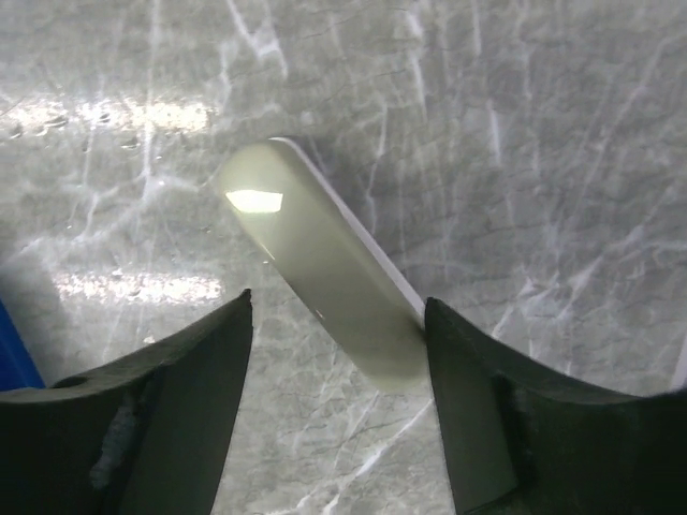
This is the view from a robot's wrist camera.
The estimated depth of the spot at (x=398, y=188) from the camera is 7 inches.
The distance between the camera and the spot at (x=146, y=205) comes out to 7 inches.
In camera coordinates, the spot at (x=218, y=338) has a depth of 4 inches.
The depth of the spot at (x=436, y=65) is 7 inches.
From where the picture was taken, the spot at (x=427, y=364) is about 6 inches away.
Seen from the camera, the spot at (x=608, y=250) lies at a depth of 8 inches.
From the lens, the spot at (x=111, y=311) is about 8 inches away.
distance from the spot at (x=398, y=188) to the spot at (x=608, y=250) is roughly 4 inches
